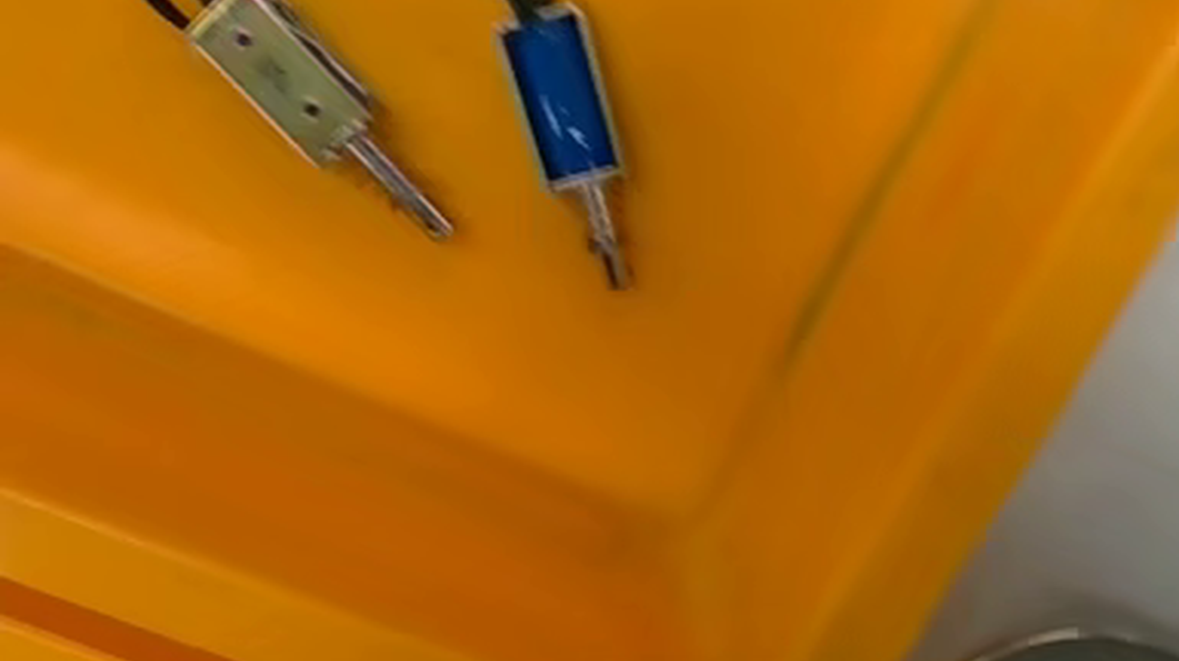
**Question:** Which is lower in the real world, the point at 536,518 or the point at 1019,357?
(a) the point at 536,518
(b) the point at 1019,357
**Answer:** a

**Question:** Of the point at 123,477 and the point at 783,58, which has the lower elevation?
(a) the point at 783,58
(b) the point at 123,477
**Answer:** a

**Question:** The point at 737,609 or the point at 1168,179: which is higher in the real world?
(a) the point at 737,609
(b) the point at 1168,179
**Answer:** b

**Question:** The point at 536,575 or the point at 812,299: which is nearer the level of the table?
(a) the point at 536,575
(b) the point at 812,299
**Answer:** b

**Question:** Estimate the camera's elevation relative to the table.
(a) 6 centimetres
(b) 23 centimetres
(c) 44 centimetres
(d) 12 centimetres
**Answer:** b

